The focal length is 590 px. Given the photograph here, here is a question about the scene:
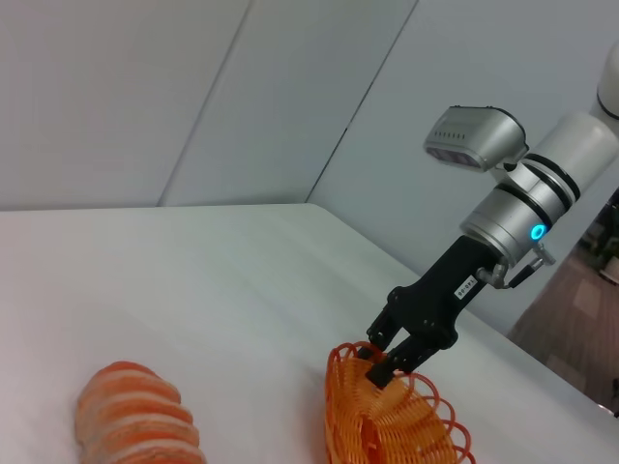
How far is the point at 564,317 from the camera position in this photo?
2989 millimetres

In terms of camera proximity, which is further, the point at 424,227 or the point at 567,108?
the point at 424,227

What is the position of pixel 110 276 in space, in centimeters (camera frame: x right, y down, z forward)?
(-16.0, 3.5, 49.4)

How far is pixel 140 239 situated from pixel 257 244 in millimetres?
175

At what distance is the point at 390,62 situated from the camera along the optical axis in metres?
0.936

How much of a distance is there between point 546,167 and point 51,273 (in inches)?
15.23

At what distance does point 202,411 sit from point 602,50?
2.333 ft

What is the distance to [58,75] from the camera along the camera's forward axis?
46.6 centimetres

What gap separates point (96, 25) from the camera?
468 millimetres

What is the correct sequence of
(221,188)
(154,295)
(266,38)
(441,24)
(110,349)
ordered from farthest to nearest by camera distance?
(441,24), (221,188), (266,38), (154,295), (110,349)

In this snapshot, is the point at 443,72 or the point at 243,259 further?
the point at 443,72

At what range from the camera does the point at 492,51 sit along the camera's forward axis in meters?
0.863

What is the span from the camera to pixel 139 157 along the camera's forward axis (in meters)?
0.596

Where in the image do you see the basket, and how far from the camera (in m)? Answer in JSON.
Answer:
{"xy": [397, 431], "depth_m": 0.454}

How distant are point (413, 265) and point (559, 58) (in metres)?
0.366

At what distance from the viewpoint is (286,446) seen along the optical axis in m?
0.416

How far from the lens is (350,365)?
1.559 ft

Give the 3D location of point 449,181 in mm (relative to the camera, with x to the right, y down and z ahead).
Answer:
(225, -82, 911)
